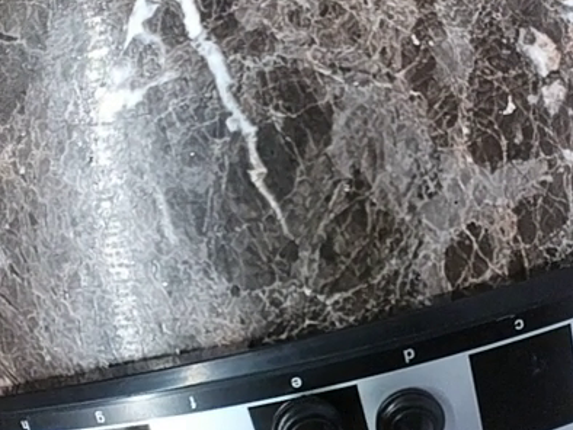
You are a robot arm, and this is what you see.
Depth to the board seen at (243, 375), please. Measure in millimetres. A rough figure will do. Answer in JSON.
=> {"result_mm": 133}
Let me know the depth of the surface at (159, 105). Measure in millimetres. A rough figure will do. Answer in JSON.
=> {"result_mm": 152}
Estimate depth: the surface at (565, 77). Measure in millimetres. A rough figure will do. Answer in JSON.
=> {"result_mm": 137}
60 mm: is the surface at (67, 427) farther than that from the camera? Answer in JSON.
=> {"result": true}
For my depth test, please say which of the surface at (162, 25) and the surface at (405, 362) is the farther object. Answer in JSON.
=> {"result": "surface at (162, 25)"}
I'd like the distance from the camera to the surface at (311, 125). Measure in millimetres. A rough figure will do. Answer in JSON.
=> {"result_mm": 147}
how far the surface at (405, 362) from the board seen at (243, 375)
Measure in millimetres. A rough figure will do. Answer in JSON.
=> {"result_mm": 44}
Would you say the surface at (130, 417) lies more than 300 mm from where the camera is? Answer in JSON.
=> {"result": false}
